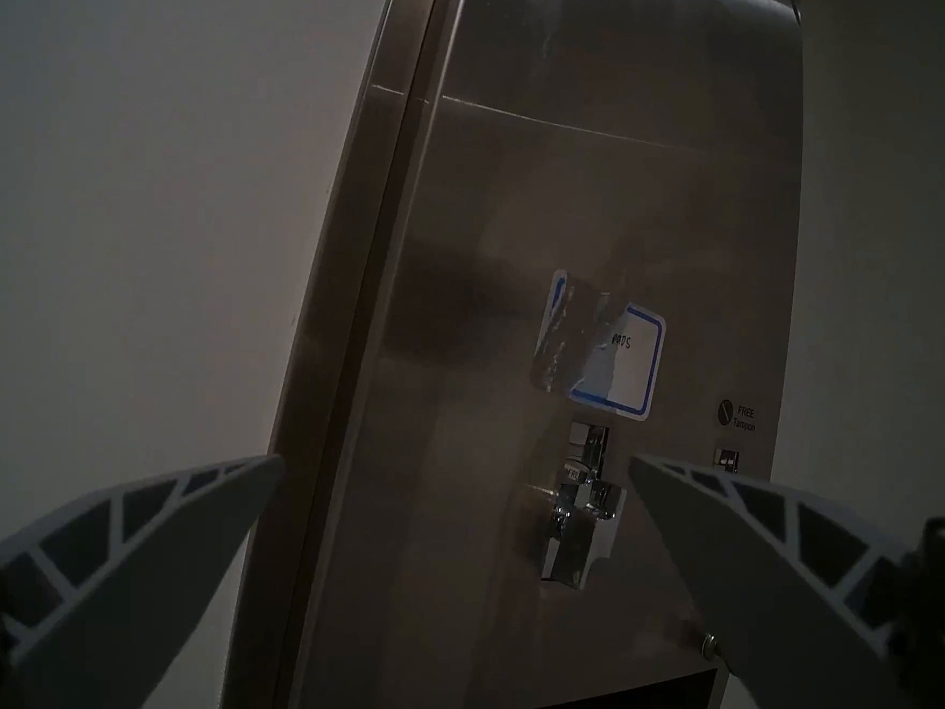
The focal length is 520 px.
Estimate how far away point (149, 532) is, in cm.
7.1
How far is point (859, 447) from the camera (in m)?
0.516
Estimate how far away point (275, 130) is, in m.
0.237
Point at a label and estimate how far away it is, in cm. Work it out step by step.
Position in the image: (615, 380)
Edge pixels: (606, 410), (639, 305)
Apparent size = sqrt((639 - 606)^2 + (410 - 305)^2) = 110 px
Actual size ≈ 5.9 cm
Distance from the camera = focal length * actual size / apparent size = 520 * 5.9 / 110 = 27.9 cm
